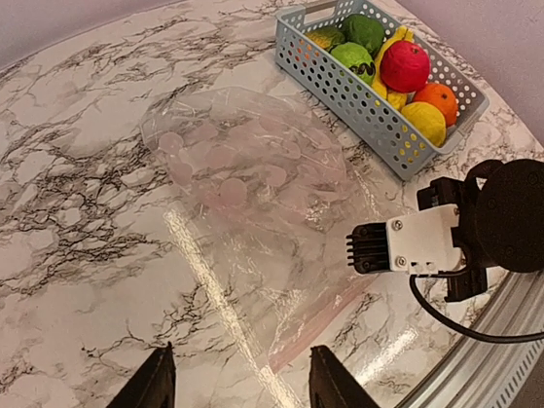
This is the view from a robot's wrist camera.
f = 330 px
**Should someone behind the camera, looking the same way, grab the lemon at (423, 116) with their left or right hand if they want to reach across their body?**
Left.

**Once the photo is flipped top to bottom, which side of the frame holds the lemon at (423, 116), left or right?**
Right.

